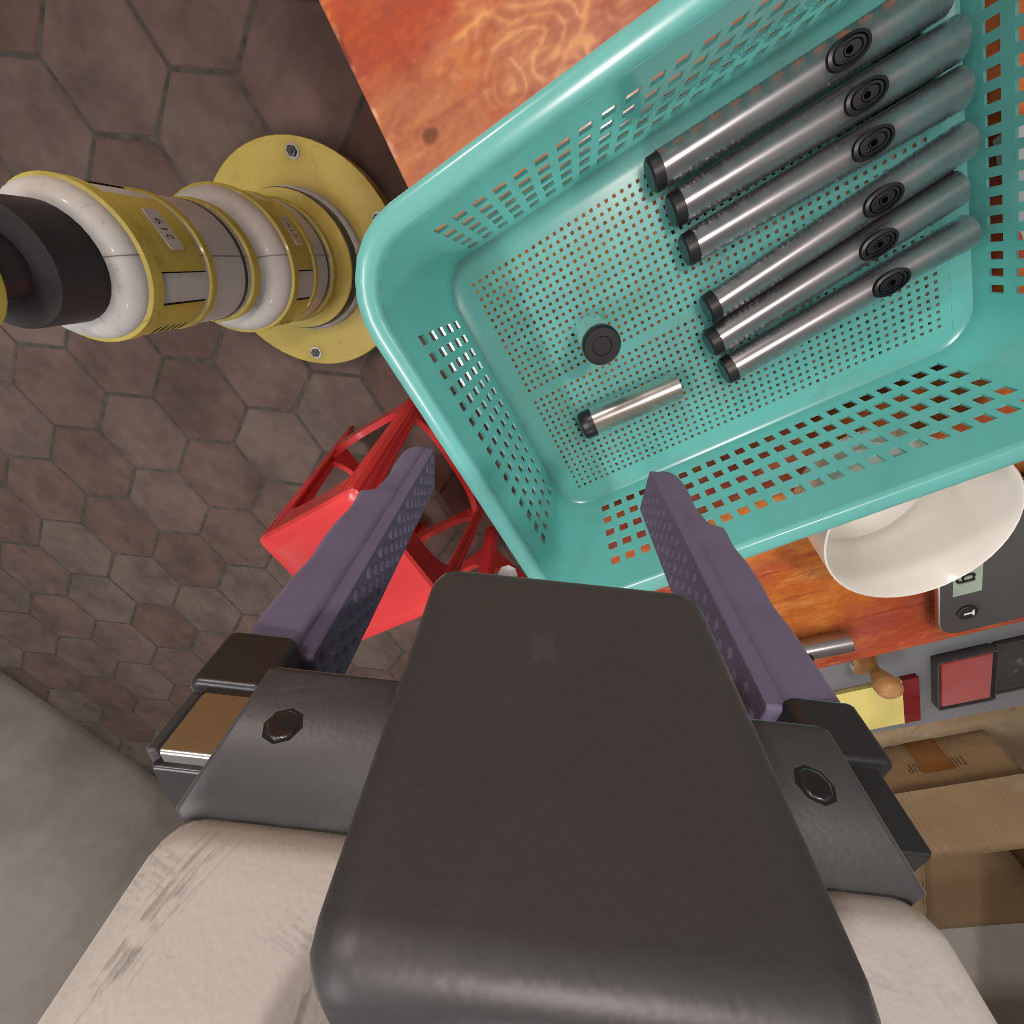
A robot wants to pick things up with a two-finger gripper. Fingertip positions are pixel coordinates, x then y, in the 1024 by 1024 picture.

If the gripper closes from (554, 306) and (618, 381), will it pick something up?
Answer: Yes

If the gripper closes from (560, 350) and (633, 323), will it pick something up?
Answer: Yes

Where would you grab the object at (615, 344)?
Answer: [[569, 360], [624, 313]]

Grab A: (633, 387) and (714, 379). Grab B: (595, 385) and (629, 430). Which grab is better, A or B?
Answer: B

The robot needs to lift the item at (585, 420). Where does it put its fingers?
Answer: [[618, 378], [634, 425]]

